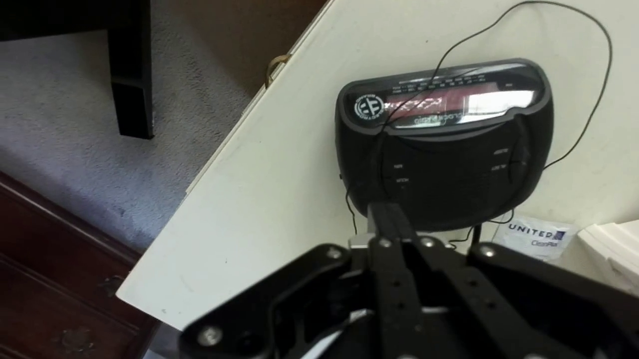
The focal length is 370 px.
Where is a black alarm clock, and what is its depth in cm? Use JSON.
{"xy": [445, 149], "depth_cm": 22.4}
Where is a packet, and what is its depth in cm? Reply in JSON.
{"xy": [534, 237], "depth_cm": 31.2}
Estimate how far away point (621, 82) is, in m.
0.256
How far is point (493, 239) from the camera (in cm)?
31.4
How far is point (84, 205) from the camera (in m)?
1.082
